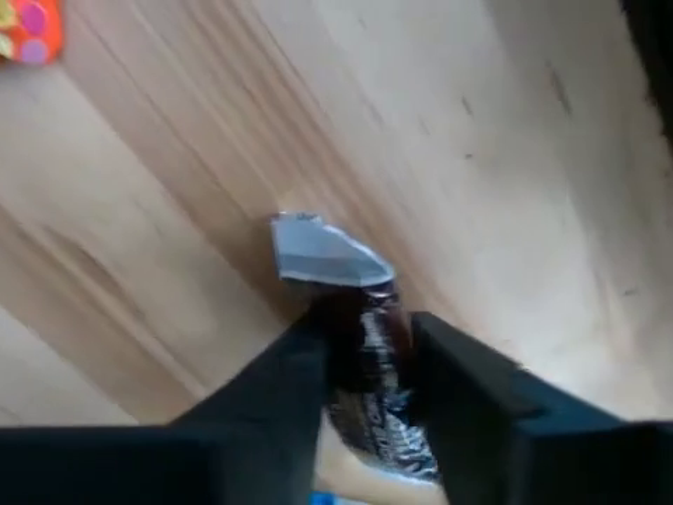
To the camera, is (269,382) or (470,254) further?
(470,254)

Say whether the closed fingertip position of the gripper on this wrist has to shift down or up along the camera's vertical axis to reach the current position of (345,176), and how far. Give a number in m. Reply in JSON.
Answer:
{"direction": "up", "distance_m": 0.034}

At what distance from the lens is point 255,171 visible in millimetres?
92

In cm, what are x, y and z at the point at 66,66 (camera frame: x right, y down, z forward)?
(-4.8, -3.3, 7.9)

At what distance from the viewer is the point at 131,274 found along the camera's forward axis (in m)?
0.095

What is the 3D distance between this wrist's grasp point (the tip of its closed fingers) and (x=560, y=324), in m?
0.050

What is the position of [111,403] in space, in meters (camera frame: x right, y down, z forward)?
(-0.053, 0.036, 0.106)

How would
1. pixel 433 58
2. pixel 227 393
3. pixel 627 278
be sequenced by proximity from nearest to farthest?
pixel 227 393
pixel 433 58
pixel 627 278

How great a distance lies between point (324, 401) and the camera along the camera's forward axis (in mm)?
99

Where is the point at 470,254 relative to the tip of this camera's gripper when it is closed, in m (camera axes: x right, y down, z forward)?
(0.022, -0.018, -0.003)

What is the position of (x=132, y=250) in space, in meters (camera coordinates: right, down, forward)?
(-0.042, 0.000, 0.093)

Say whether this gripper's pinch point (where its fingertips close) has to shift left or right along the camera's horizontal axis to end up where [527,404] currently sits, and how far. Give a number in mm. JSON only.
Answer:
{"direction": "right", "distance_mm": 18}

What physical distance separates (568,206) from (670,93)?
0.031m

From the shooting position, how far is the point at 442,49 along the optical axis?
0.088m

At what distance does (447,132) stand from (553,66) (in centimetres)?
2.5

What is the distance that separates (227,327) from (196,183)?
0.111 ft

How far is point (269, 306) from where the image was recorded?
10.3 cm

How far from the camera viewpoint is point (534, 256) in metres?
0.109

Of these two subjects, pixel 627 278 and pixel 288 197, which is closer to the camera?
pixel 288 197

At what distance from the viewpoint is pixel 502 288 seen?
111mm

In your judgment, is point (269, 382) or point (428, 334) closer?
point (269, 382)

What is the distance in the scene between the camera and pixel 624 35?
0.093m

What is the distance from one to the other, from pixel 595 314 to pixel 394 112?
0.250 ft

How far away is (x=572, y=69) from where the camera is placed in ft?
0.308

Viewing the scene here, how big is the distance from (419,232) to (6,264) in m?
0.087

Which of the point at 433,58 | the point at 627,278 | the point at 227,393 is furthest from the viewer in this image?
the point at 627,278
